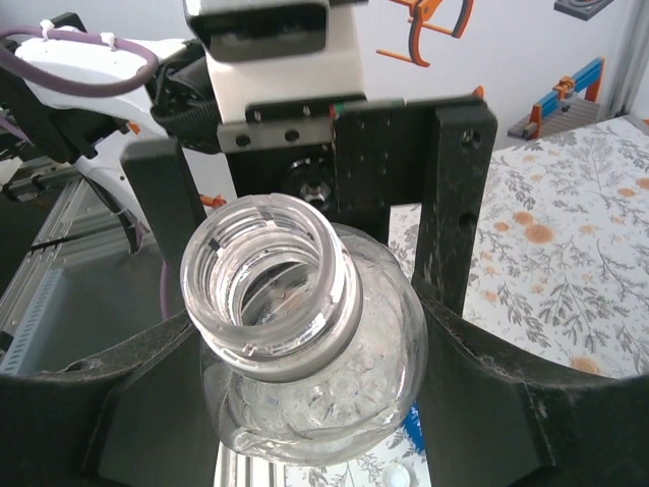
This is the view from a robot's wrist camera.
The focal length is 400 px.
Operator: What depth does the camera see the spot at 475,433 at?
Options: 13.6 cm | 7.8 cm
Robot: 7.8 cm
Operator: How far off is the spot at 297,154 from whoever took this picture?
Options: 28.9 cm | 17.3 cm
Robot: 17.3 cm
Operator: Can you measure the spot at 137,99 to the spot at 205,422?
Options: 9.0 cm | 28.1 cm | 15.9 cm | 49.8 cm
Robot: 28.1 cm
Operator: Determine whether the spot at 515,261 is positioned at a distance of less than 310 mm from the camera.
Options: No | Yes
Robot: No
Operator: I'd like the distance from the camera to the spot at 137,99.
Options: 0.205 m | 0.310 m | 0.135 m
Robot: 0.310 m
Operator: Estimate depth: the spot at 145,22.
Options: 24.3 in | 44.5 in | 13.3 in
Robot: 24.3 in
